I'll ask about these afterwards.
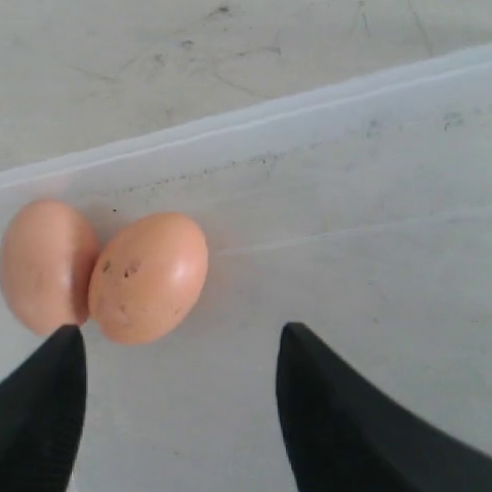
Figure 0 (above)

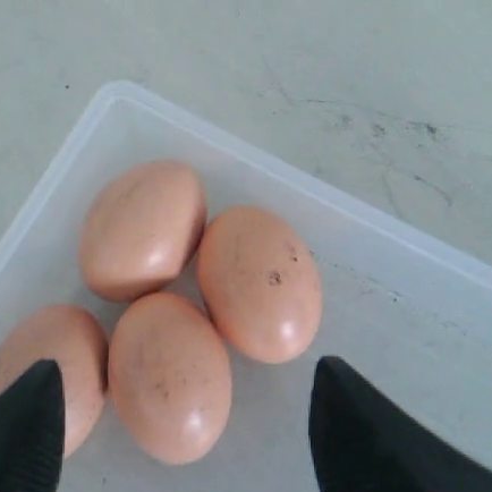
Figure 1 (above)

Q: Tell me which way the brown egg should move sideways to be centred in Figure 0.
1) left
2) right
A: 2)
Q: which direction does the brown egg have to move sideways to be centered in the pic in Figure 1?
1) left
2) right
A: 2)
